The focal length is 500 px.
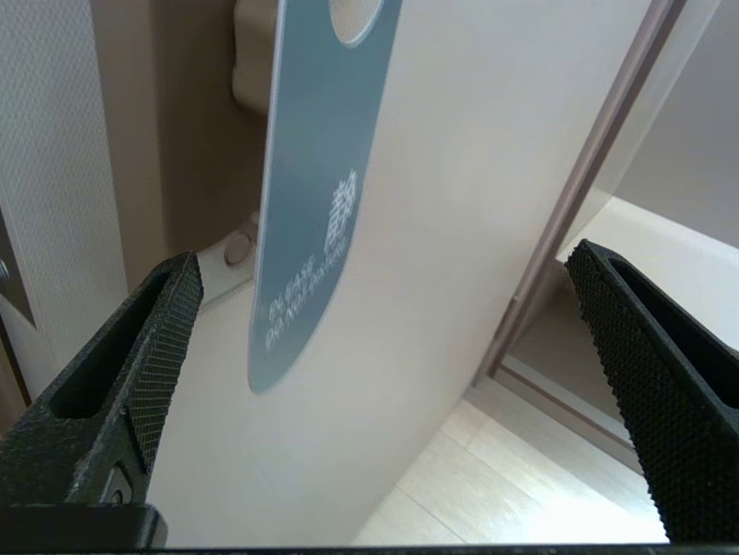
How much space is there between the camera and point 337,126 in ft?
0.510

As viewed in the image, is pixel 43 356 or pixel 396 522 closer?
pixel 43 356

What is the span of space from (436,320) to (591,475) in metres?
0.800

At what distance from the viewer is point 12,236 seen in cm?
15.4

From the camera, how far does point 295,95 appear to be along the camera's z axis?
0.120 meters

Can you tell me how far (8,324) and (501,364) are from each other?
1241 mm

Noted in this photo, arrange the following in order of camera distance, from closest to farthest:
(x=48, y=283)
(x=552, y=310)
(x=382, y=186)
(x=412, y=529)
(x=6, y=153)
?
(x=6, y=153) < (x=48, y=283) < (x=382, y=186) < (x=412, y=529) < (x=552, y=310)

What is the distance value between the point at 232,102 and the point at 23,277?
3.68 inches

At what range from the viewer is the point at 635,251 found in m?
1.201

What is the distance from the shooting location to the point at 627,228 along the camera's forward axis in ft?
4.203

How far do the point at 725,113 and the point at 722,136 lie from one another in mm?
52

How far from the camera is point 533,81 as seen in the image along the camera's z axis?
0.516 m

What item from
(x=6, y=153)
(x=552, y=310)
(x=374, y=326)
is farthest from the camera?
(x=552, y=310)

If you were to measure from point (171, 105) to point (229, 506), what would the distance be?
34.4cm

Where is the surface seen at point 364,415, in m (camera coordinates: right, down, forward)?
(-0.006, 0.162, 0.589)

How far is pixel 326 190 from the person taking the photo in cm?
16.6

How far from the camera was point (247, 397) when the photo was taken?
333 mm

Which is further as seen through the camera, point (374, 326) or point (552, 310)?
point (552, 310)

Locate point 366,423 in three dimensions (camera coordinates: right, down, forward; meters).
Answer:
(-0.005, 0.180, 0.615)

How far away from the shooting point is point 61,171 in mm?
156

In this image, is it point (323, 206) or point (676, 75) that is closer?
point (323, 206)

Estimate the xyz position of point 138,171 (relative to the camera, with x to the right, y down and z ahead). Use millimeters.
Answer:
(-78, -35, 164)

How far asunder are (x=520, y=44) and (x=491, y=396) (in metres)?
1.002
